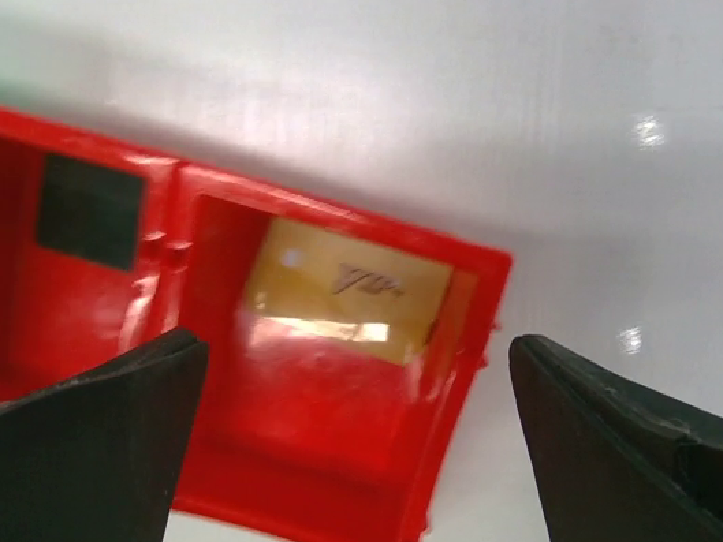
**Question:** So how far away from us is the spot at pixel (x=265, y=279) in this picture? Reply in plain English.
**Answer:** Somewhere near 25.0 centimetres.

**Question:** Can you tell how much farther the camera is from the spot at pixel (x=446, y=501) than from the spot at pixel (x=673, y=111)? Reply in plain English.
**Answer:** Roughly 4.6 centimetres.

**Question:** What's the distance between the spot at pixel (x=265, y=279) and the spot at pixel (x=673, y=111)? Reply in plain English.
**Answer:** Looks like 21.1 centimetres.

**Question:** What distance separates the spot at pixel (x=346, y=455) from the camera? Reply in plain English.
**Answer:** I'd say 28.3 centimetres.

**Question:** Please tell me the depth of the spot at pixel (x=473, y=124) as seen from the camera. Reply in plain English.
**Answer:** Roughly 25.5 centimetres.

**Question:** Estimate depth: the spot at pixel (x=207, y=75). Reply in plain English.
**Answer:** About 25.5 centimetres.

**Question:** The spot at pixel (x=104, y=119) and the spot at pixel (x=473, y=124): distance? Reply in plain English.
**Answer:** My estimate is 18.0 centimetres.

**Question:** What's the distance from my viewpoint to the spot at pixel (x=104, y=119)? Reply in plain English.
**Answer:** It's 26.0 centimetres away.

